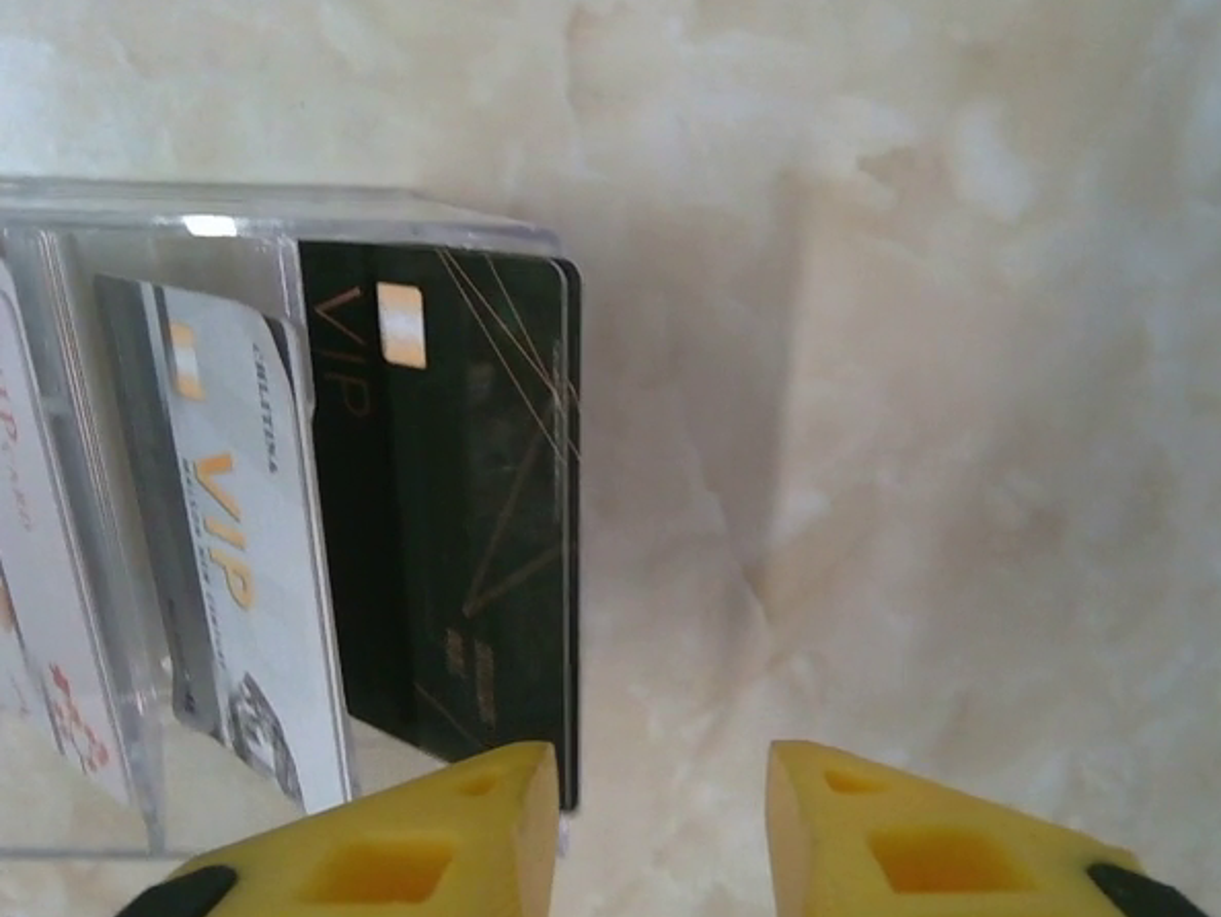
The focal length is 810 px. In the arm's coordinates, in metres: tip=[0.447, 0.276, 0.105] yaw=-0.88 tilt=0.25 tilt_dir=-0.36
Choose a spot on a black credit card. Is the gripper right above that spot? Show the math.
Black credit card: pixel (463, 527)
Where the gripper would land: (567, 502)
Gap right in the picture ≈ -0.021 m
Gap up in the picture ≈ 0.019 m, ignoring height (the point only appears below the landing spot because of the viewpoint)
Picture right, in the arm's axes = (cos(yaw), sin(yaw)) = (cos(-0.88), sin(-0.88)) = (0.637, -0.771)
Picture up, in the arm's axes = (-sin(yaw), cos(yaw)) = (0.771, 0.637)
Move = gap right × picture right + gap up × picture up = -0.021 × (0.637, -0.771) + 0.019 × (0.771, 0.637) = (0.001, 0.028) m
New position = tip + move = (0.447, 0.276) + (0.001, 0.028) = (0.448, 0.304) m
Distance to move = √(0.001² + 0.028²) = 0.028 m
Lined up (within 0.02 m)? 0.028 ≥ 0.02, so no
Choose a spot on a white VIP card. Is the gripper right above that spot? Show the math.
White VIP card: pixel (237, 527)
Where the gripper would land: (567, 502)
Gap right in the picture ≈ -0.055 m
Gap up in the picture ≈ 0.017 m, ignoring height (the point only appears below the landing spot because of the viewpoint)
Picture right, in the arm's axes = (cos(yaw), sin(yaw)) = (cos(-0.88), sin(-0.88)) = (0.637, -0.771)
Picture up, in the arm's axes = (-sin(yaw), cos(yaw)) = (0.771, 0.637)
Move = gap right × picture right + gap up × picture up = -0.055 × (0.637, -0.771) + 0.017 × (0.771, 0.637) = (-0.022, 0.053) m
New position = tip + move = (0.447, 0.276) + (-0.022, 0.053) = (0.425, 0.329) m
Distance to move = √((-0.022)² + 0.053²) = 0.057 m
Lined up (within 0.02 m)? 0.057 ≥ 0.02, so no
